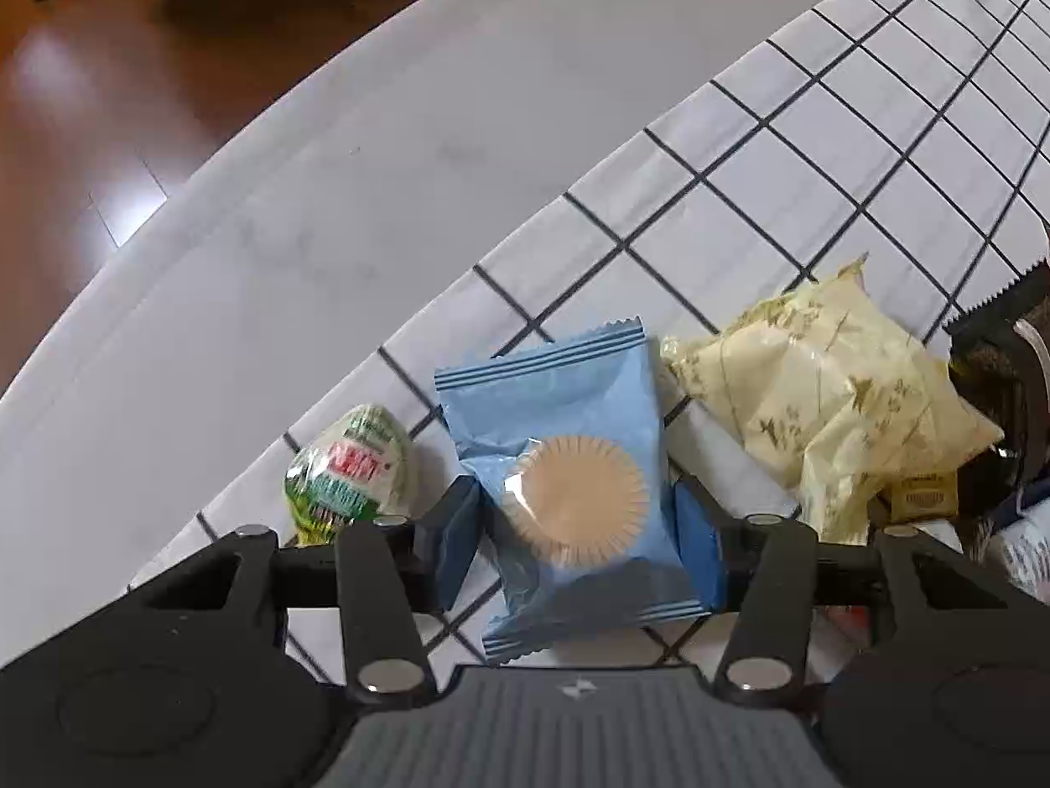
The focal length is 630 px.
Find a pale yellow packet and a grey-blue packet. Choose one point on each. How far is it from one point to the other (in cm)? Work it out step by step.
Pale yellow packet: at (818, 382), depth ≈ 13.7 cm
Grey-blue packet: at (584, 385), depth ≈ 15.6 cm
Offset in the image plane ≈ 5.4 cm
Depth offset = 15.6 − 13.7 = 1.9 cm
Total distance = √(offset in the image plane² + depth offset²) = √(5.4² + 1.9²) = 5.7 cm
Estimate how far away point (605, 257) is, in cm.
19.3
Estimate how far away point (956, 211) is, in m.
0.209
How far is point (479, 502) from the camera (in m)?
0.138
